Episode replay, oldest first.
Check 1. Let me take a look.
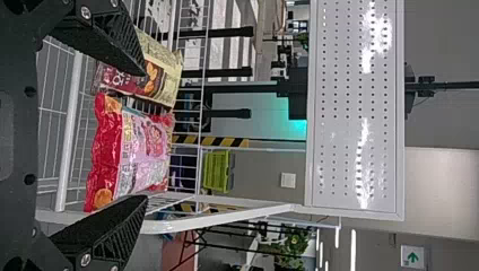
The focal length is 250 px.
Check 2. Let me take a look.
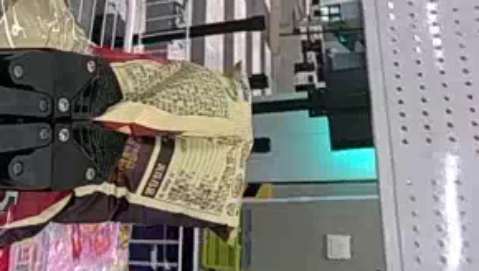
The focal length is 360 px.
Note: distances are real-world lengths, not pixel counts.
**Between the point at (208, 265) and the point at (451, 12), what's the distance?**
1.60 m

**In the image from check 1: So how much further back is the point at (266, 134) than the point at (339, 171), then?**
1.74 m

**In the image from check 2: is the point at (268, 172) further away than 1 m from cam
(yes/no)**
yes

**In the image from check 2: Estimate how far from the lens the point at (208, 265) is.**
1.77 m

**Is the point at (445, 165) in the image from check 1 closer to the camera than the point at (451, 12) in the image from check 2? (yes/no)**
no

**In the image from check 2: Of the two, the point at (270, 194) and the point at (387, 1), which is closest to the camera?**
the point at (387, 1)

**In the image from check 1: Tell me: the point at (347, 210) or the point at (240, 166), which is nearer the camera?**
the point at (347, 210)

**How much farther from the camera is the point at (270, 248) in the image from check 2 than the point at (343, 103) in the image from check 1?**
1.40 m

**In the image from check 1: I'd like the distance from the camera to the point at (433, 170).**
1.69 m

